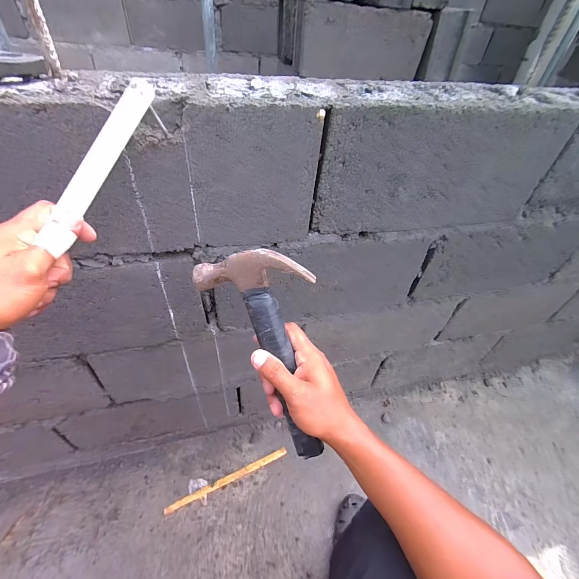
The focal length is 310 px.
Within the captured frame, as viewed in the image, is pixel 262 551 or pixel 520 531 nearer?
pixel 262 551

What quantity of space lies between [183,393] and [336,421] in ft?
1.65

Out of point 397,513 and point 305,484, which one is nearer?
point 397,513

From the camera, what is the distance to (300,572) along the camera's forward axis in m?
0.73

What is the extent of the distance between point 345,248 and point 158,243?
29.6 cm

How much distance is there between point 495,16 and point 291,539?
258.0cm

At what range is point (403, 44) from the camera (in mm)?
936

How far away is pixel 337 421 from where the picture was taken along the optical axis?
32.4cm

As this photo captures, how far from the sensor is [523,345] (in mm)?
1063

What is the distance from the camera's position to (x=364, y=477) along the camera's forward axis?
0.33m

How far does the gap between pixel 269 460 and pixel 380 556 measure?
574mm

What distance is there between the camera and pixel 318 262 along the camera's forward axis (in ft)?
1.75

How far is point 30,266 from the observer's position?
24.6 centimetres

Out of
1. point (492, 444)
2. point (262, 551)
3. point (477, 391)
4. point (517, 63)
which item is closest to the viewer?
point (262, 551)

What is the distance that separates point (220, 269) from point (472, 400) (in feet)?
3.60

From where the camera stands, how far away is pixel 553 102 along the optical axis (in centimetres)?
44.4

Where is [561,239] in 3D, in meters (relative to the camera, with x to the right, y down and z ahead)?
(0.584, -0.108, 0.662)

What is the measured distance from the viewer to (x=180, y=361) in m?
0.63

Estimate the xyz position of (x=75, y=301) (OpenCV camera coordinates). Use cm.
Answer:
(-31.6, 1.8, 45.7)

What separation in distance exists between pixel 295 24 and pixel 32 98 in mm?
950

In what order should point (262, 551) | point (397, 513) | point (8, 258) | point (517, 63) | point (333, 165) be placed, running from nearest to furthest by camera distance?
point (8, 258) → point (397, 513) → point (333, 165) → point (262, 551) → point (517, 63)

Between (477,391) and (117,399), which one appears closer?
(117,399)

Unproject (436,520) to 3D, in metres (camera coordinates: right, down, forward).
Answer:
(0.146, 0.230, 0.307)
